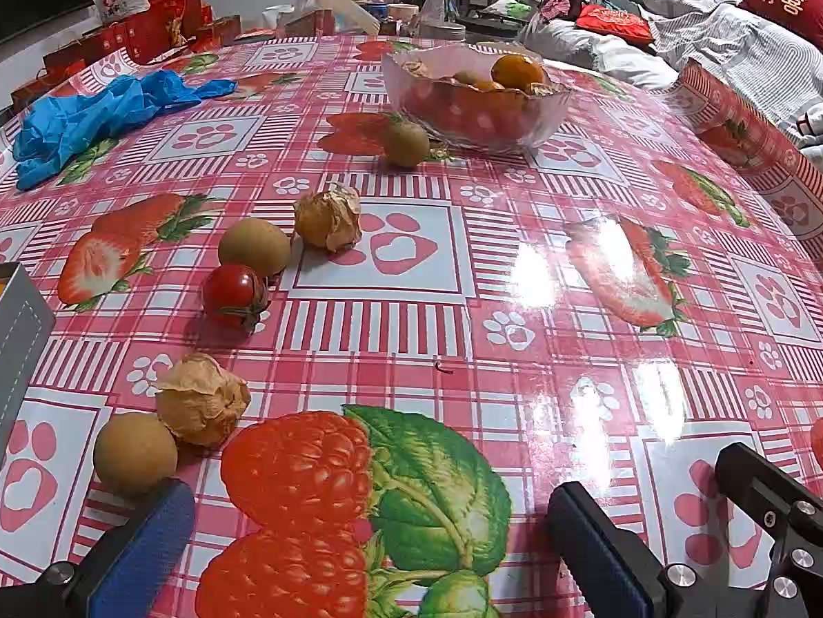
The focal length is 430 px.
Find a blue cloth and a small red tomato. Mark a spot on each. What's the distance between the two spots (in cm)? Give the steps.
Blue cloth: at (58, 128), depth ≈ 26.2 cm
Small red tomato: at (234, 296), depth ≈ 13.6 cm
Difference in the image plane ≈ 30.1 cm
Depth difference = 26.2 - 13.6 = 12.6 cm
Straight-line distance = sqrt(difference in the image plane^2 + depth difference^2) = sqrt(30.1^2 + 12.6^2) = 32.6 cm
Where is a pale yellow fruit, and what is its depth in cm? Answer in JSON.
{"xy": [134, 445], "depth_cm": 9.8}
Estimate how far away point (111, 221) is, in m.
0.20
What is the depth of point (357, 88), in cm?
31.2
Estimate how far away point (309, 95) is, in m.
0.30
